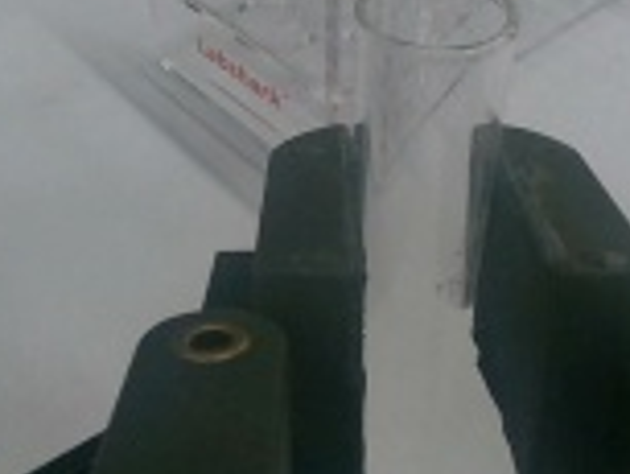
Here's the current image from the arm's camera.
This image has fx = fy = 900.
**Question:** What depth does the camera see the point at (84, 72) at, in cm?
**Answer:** That's 28.2 cm.

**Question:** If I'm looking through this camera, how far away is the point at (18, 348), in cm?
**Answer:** The depth is 21.2 cm.

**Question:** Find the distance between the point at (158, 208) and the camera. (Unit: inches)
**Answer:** Estimated at 9.5 in.

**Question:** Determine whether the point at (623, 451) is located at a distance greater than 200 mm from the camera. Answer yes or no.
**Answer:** no

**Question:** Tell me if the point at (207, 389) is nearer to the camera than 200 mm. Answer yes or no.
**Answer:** yes

